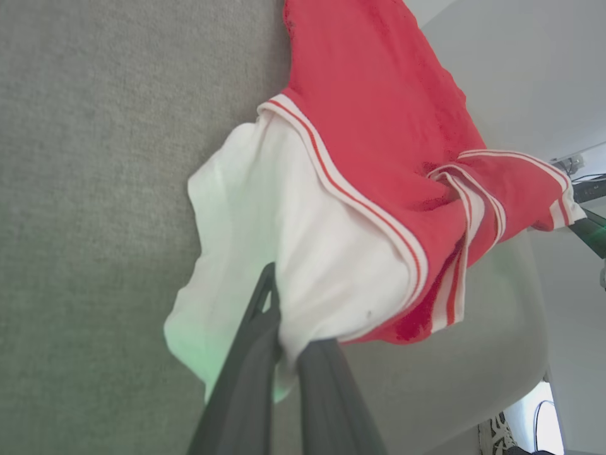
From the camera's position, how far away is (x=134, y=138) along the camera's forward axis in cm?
14.6

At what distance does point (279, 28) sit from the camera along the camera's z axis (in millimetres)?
236

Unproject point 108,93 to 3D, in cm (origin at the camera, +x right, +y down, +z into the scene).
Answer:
(-9.5, -6.5, 14.3)

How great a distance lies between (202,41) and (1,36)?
0.101m

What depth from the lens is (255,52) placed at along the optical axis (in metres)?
0.213

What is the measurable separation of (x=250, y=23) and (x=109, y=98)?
127mm

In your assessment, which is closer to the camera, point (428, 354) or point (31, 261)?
point (31, 261)

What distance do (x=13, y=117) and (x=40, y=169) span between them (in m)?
0.024

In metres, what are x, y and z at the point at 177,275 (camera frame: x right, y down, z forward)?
(-0.060, 0.023, 0.146)

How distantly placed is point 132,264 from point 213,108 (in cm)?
10.0

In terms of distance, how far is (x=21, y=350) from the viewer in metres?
0.107

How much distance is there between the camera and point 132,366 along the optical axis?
12.9 cm

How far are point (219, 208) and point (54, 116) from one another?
0.268 feet

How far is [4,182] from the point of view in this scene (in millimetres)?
112

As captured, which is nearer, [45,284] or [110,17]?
[45,284]

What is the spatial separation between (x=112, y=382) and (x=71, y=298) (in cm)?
3.8

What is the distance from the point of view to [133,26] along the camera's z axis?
16.1 centimetres

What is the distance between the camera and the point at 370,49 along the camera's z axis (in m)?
0.265

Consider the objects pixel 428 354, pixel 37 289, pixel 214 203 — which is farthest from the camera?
pixel 428 354

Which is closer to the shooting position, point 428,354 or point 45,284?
point 45,284

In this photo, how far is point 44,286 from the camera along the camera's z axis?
11.4 cm

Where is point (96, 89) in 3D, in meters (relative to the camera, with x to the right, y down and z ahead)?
(-0.099, -0.066, 0.140)

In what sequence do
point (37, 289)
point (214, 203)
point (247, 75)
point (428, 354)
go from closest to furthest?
point (37, 289) → point (214, 203) → point (247, 75) → point (428, 354)
